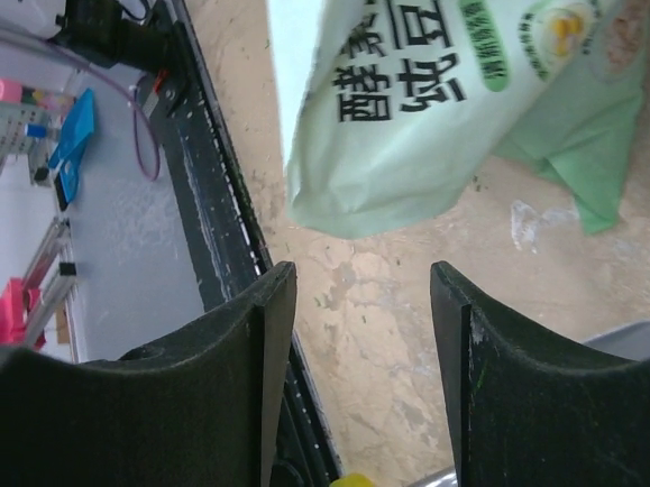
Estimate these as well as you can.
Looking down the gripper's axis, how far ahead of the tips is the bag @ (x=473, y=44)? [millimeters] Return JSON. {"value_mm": 97}
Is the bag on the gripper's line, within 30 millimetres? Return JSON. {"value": false}
